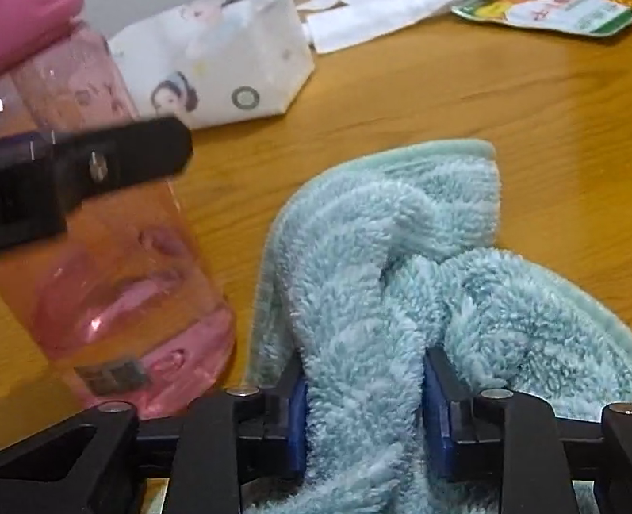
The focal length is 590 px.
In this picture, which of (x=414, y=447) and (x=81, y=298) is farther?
(x=81, y=298)

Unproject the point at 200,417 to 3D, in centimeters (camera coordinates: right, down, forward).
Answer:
(-1.8, 2.5, 8.8)

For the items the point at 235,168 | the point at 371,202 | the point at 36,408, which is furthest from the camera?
the point at 235,168

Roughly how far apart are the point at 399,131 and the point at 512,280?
207 millimetres

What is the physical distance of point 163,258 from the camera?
0.588 ft

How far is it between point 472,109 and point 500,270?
0.695 ft

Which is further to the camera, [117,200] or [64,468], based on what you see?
[117,200]

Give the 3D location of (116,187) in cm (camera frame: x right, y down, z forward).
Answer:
(-5.3, -1.8, 15.0)

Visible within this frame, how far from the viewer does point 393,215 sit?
12.8cm

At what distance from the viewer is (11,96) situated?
14.4 cm

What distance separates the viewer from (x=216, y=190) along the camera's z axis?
1.100 feet

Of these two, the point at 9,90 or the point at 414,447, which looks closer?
the point at 414,447

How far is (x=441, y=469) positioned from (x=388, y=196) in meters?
0.061

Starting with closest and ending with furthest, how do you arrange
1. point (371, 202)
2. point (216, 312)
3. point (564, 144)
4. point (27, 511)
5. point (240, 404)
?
point (27, 511) → point (240, 404) → point (371, 202) → point (216, 312) → point (564, 144)

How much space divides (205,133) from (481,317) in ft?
1.049

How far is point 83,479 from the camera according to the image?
0.229 feet

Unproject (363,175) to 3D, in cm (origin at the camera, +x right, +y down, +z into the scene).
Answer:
(1.1, -1.9, 13.7)

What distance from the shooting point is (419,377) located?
0.381ft

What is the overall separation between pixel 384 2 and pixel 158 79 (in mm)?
227

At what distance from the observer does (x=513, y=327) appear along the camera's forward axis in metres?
0.126

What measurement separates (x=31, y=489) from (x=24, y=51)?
0.124 meters

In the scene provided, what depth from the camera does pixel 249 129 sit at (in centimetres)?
39.2

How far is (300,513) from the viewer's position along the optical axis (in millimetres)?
103
